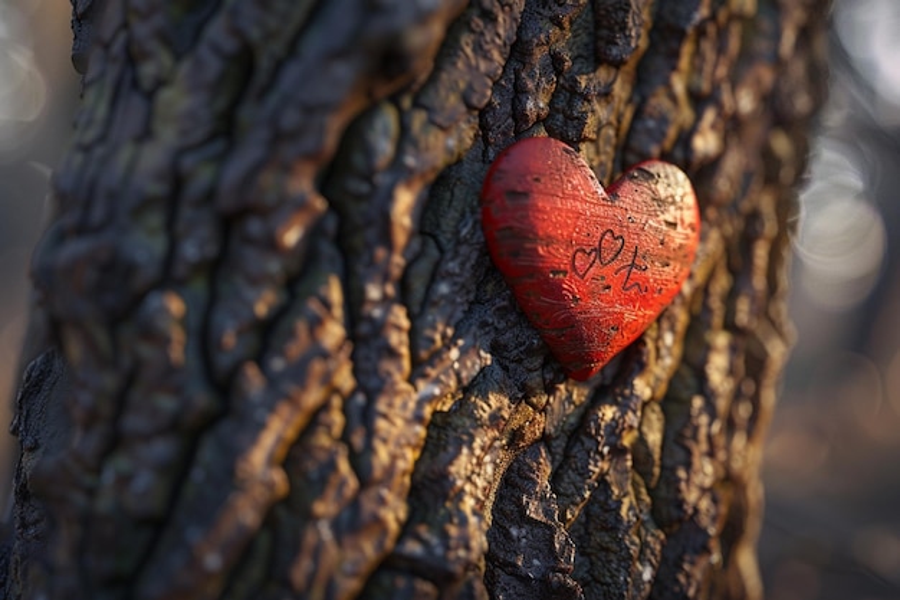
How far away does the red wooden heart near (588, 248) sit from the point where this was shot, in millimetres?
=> 266 millimetres.
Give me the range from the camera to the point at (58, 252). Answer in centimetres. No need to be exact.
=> 24 centimetres.
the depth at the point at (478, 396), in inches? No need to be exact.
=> 10 inches.
